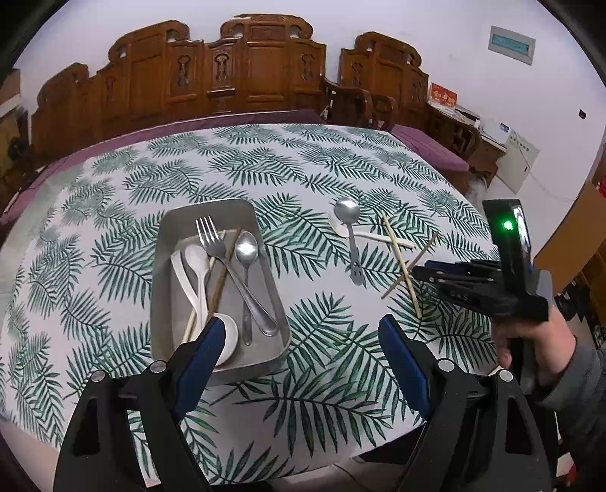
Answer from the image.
The point at [211, 212] or the point at [199, 182]: which one is farther away from the camera? Reply in plain English.
Answer:
The point at [199, 182] is more distant.
The point at [277, 329] or the point at [140, 234]: which one is farther away from the camera? Reply in plain English.
Answer:
The point at [140, 234] is more distant.
The point at [339, 154] or the point at [467, 332]: which one is farther away from the camera? Reply in plain English.
Answer:
The point at [339, 154] is more distant.
How long would a straight line from the point at [199, 182] to the point at [211, 212] be? Measure in centimeters. Reply in plain English.
Answer:
Straight line: 15.6 centimetres.
Give me the depth of the point at [228, 249]. Measure in centimeters. Reply in plain English.
Answer:
Looks like 29.6 centimetres.
I'd like to know the distance between the point at [277, 329] and the point at [339, 154]. Measure in centimeters. Reply in plain English.
Answer:
Estimated: 46.6 centimetres.
